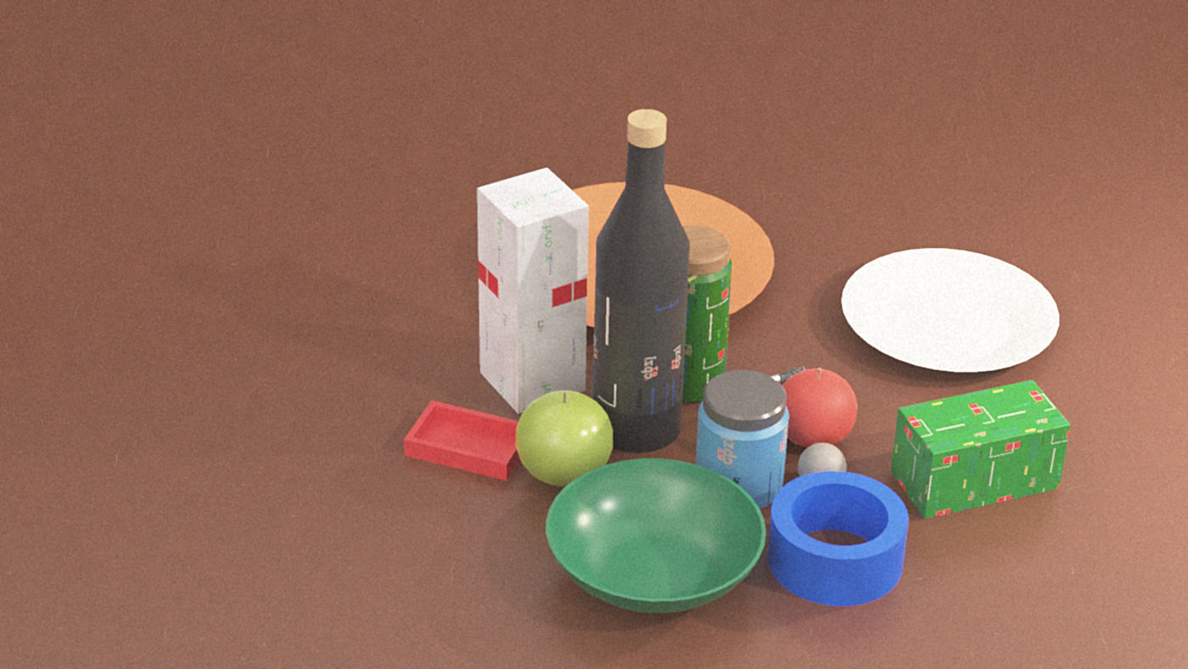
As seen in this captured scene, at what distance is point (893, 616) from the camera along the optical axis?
68.26 inches

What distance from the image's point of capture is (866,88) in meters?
2.412

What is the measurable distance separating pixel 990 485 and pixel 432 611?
0.468 m

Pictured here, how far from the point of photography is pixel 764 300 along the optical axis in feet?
6.831

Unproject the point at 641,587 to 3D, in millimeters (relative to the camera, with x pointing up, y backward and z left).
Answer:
(-196, -1751, -37)

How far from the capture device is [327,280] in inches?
82.54

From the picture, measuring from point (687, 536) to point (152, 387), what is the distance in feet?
1.636

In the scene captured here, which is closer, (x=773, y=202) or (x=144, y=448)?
(x=144, y=448)

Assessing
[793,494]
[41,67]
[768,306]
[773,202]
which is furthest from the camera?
[41,67]

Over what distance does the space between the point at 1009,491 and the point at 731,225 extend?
44.2cm

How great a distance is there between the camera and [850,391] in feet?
6.175

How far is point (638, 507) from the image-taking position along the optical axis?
1814 millimetres

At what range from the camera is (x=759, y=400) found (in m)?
1.794

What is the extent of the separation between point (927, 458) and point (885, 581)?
0.115 m

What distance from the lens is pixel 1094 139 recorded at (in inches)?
91.79

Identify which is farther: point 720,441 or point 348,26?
point 348,26

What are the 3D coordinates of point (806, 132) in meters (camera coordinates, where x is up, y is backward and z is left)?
(0.210, -2.335, -0.220)
